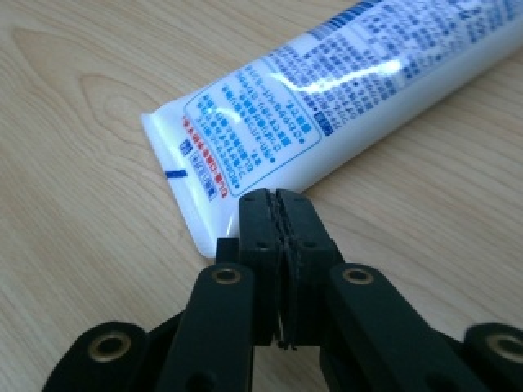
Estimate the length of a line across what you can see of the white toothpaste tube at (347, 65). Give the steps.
Actual span ≈ 4.2 cm
Edge pixels: (320, 26), (391, 130)
Span in pixels = sqrt((391 - 320)^2 + (130 - 26)^2) = 126 px
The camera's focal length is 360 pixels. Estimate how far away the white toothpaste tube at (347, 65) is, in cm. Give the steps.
Distance from the camera = focal length * actual span / span in pixels = 360 * 4.2 / 126 = 12.0 cm
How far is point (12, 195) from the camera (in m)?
0.134
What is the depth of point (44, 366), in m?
0.106
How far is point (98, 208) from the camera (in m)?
0.127
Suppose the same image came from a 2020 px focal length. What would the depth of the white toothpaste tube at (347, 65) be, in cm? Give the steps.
Distance from the camera = focal length * actual span / span in pixels = 2020 * 4.2 / 126 = 67.3 cm
